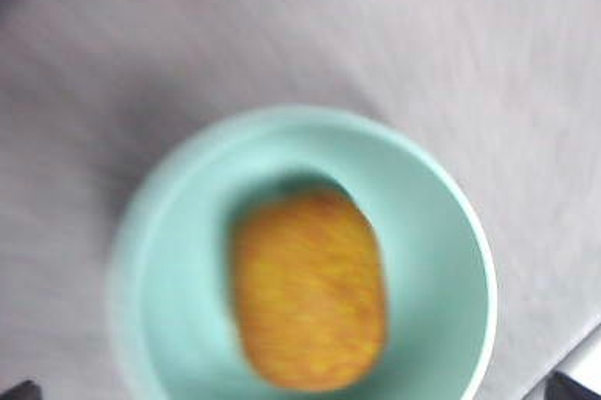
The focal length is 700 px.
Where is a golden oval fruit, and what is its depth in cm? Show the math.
Pixel: (309, 289)
Opposite edges: (309, 189), (309, 391)
Size in pixels = 391 − 189 = 202 px
Physical size ≈ 6.8 cm
Depth = focal length × physical size / size in pixels = 700 × 6.8 / 202 = 23.6 cm
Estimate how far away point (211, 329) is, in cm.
26.7
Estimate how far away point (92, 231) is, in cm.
26.6
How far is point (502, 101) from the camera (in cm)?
27.4
